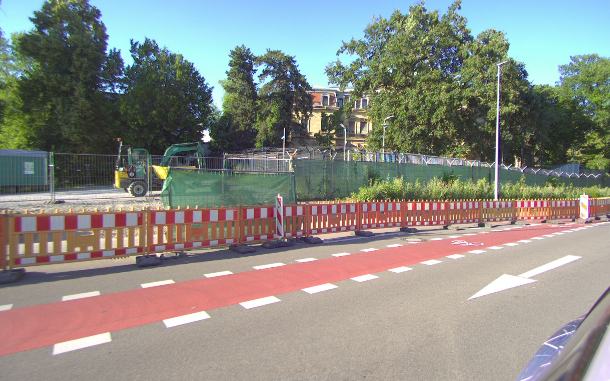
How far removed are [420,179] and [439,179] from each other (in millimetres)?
1892

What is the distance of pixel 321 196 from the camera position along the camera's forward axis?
15.9 metres

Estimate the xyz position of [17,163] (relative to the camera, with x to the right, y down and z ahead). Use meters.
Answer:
(-19.95, -1.54, 22.20)

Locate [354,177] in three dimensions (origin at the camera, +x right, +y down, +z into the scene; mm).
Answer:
(2901, -494, 17121)

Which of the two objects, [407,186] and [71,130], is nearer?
[407,186]

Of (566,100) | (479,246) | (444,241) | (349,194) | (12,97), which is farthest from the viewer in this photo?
(566,100)

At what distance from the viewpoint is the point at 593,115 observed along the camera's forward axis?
164 feet

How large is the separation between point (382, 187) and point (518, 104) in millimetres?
22706

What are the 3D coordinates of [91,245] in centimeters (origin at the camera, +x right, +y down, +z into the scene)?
(-500, 136, 755)

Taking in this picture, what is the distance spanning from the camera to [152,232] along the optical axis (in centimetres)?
928

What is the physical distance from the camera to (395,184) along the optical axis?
1630cm

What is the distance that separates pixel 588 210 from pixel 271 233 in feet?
52.2

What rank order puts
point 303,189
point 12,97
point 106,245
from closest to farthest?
point 106,245 → point 303,189 → point 12,97

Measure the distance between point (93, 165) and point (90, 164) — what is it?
22 centimetres

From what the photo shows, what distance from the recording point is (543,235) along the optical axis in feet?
33.3

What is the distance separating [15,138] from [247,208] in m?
48.6

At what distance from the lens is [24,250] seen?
7.04 meters

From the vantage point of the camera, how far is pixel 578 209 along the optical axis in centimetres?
1560

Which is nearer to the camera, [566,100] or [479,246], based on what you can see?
[479,246]

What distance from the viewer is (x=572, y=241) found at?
351 inches

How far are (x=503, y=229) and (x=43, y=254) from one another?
13.8 metres

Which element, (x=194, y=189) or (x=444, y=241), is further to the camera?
(x=444, y=241)

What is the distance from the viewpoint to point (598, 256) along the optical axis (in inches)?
272
